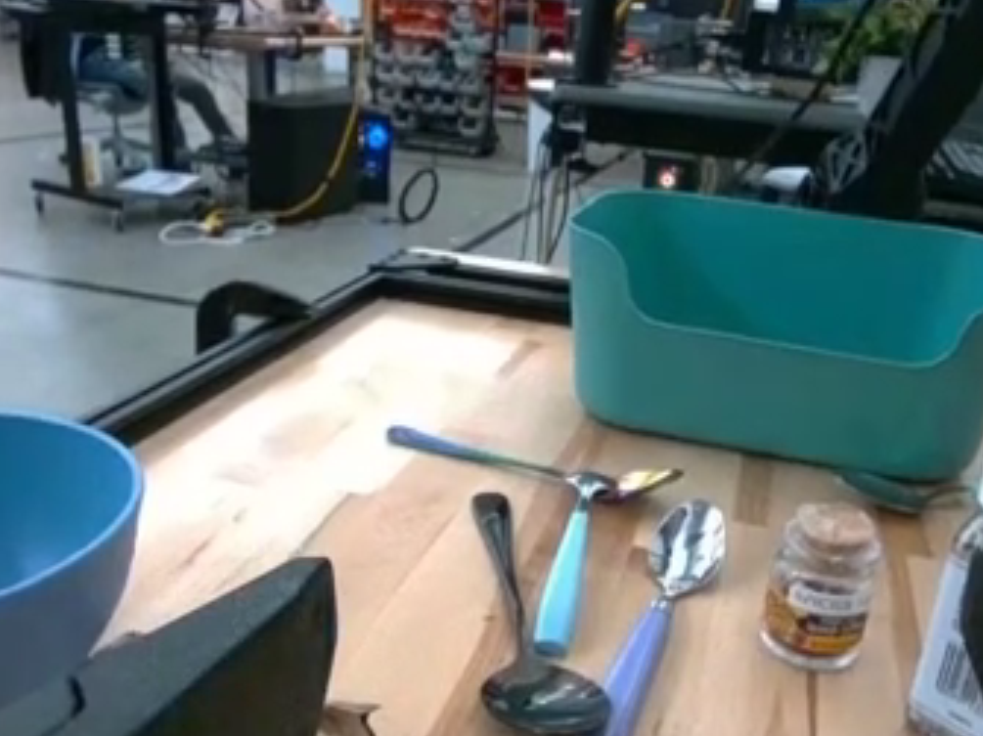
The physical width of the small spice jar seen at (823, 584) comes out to 4 cm.
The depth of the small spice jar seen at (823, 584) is 36 cm.
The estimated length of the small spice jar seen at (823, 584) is 7 cm.
